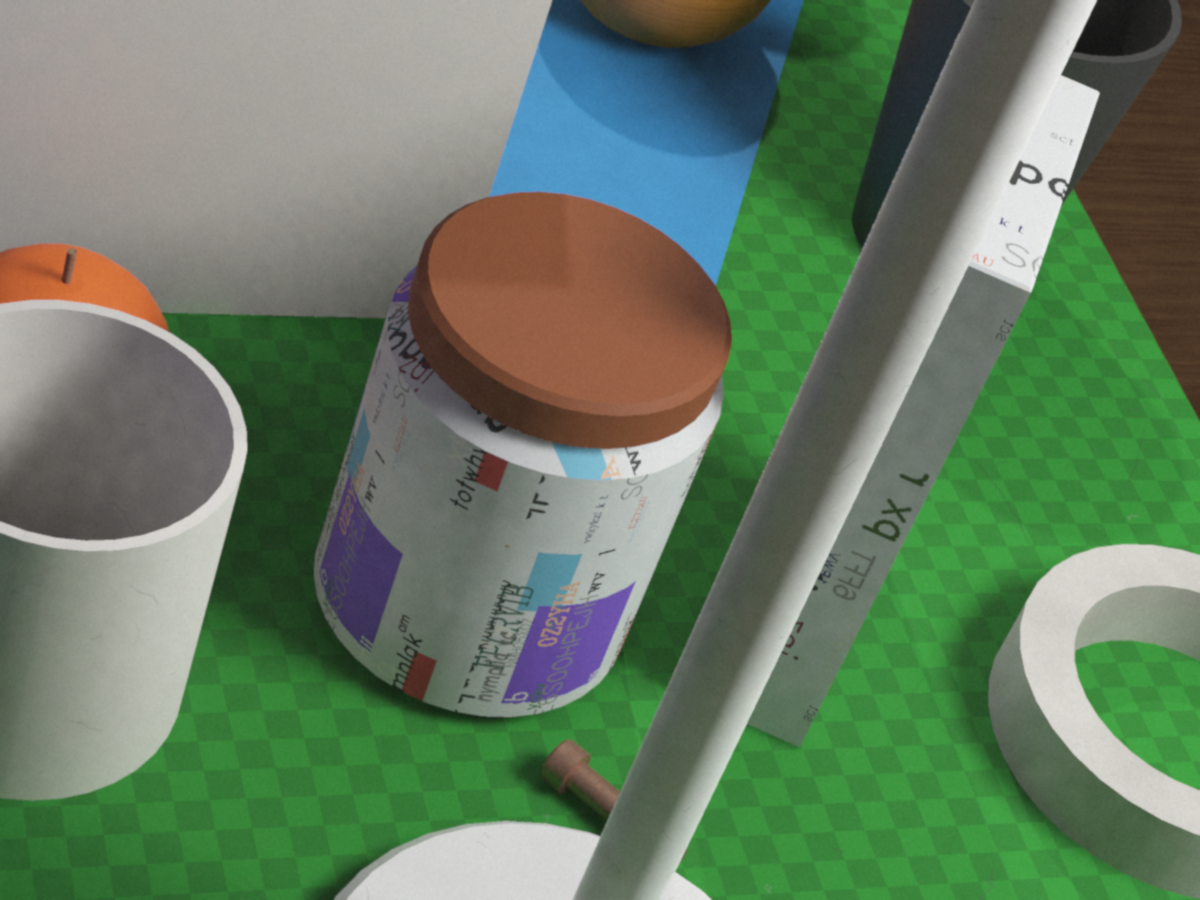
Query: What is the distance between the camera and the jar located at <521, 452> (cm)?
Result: 65.3 cm
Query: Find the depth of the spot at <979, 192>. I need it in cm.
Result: 46.4 cm
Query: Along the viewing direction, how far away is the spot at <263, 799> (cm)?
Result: 68.4 cm
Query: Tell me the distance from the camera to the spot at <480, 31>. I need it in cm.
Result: 75.0 cm
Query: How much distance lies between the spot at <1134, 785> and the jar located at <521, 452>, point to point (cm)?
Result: 19.9 cm
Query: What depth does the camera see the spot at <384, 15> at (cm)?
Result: 73.8 cm
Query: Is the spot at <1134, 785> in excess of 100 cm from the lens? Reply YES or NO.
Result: NO
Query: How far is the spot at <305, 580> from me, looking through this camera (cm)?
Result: 73.9 cm
